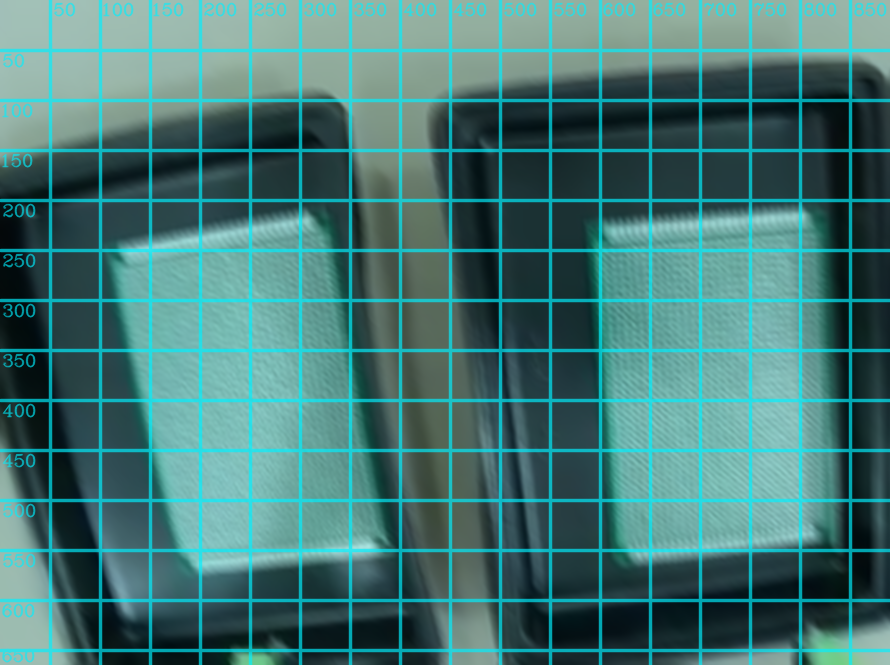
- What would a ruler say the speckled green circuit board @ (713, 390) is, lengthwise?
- 120 millimeters
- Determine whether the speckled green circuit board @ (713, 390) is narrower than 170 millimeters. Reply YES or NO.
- YES
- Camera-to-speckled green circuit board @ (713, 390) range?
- 314 millimeters
